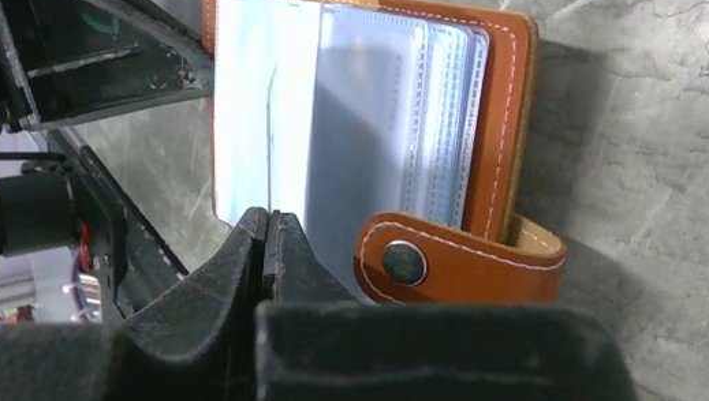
> Camera distance of the spot at pixel (696,100)?
The camera is separated from the spot at pixel (696,100) by 11.2 centimetres.
> Can you tell me which is farther away, the spot at pixel (603,323) or the spot at pixel (220,236)?
Seen from the camera, of the spot at pixel (603,323) and the spot at pixel (220,236) the further one is the spot at pixel (220,236).
> Estimate how far from the lens the spot at pixel (277,236) is.
As far as I can tell, the spot at pixel (277,236) is 12.4 centimetres from the camera.
